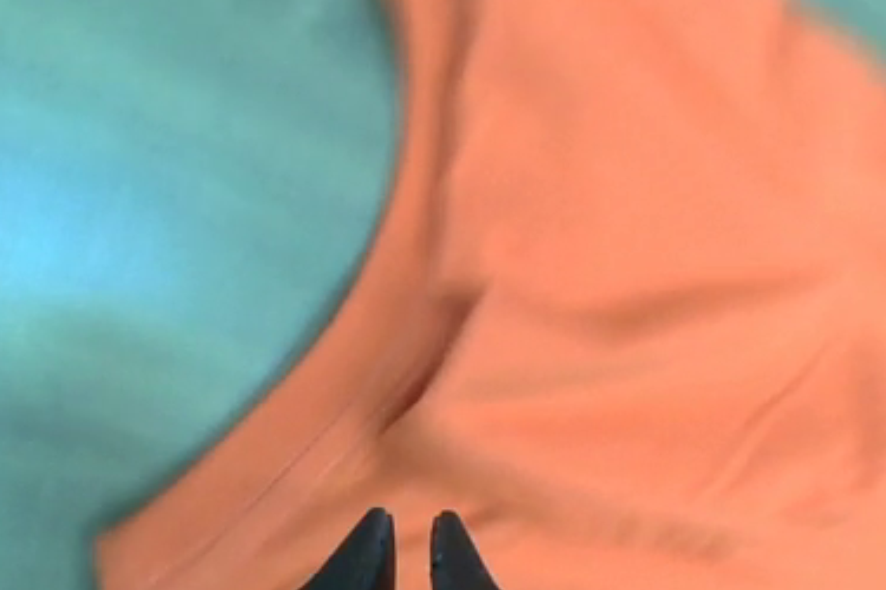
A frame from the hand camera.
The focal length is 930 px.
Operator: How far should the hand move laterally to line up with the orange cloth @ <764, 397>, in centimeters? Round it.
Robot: Just about 11 centimeters right.
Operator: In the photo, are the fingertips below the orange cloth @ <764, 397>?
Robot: Yes.
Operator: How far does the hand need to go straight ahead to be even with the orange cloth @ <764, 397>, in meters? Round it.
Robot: It's 0.11 meters.
